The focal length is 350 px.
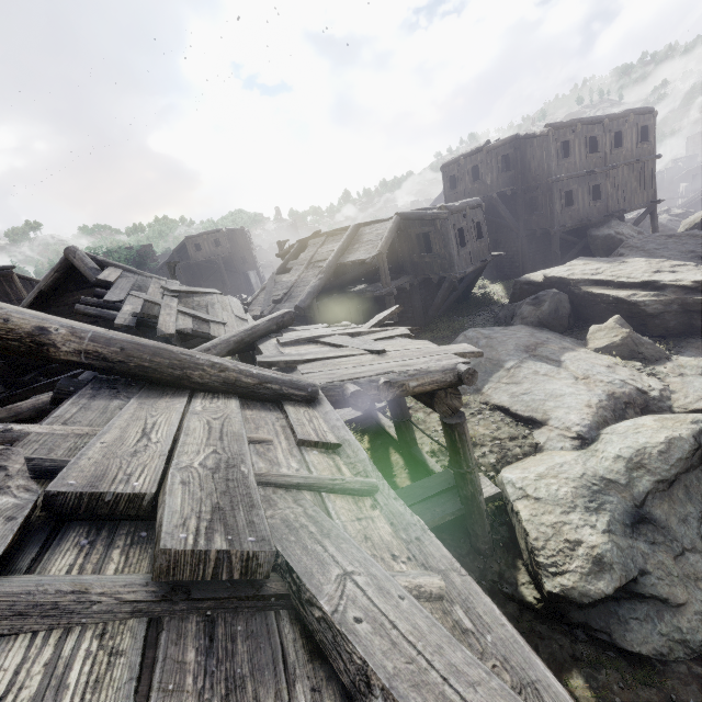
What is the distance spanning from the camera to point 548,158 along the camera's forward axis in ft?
66.6

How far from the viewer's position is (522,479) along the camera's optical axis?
22.1 ft

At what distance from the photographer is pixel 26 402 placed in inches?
282

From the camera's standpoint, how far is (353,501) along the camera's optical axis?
2461mm

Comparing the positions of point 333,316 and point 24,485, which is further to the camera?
point 333,316

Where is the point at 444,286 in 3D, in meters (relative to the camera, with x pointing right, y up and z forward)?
(4.42, 3.02, 16.55)

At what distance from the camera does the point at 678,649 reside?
16.4 ft

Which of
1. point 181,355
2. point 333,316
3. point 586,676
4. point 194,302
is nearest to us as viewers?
point 181,355

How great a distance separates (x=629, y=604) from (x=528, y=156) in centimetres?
2350

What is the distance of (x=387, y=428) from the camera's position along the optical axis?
9273 mm

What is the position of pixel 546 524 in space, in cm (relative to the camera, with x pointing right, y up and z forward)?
(326, -290, 585)

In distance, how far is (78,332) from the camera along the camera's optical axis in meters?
3.24

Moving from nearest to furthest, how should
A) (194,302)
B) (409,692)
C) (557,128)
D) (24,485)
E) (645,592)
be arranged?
(409,692) < (24,485) < (645,592) < (194,302) < (557,128)

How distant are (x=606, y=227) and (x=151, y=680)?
89.8ft

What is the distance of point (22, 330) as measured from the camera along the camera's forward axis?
9.98ft

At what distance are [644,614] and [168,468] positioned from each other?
720 cm

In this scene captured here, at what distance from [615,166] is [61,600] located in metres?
29.5

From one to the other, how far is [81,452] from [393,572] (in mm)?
1811

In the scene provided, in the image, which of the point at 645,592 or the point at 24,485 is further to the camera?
the point at 645,592

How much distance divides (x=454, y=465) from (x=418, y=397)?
1291 mm

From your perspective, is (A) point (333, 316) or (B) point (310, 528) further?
(A) point (333, 316)

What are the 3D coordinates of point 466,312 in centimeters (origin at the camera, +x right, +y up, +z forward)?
(631, 212, 1914)

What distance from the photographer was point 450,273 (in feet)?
53.0
